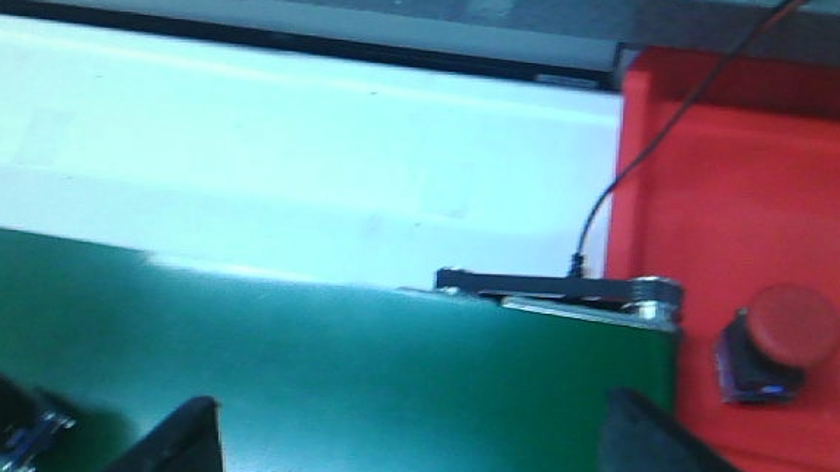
**Question:** Which edge of the image, right or left, is the red button at (792, 323) closer to than the gripper is?
**Answer:** right

**Question:** Suppose the red button at (792, 323) gets bumped leftward in the photo. Does that move it toward the centre?
**Answer:** yes

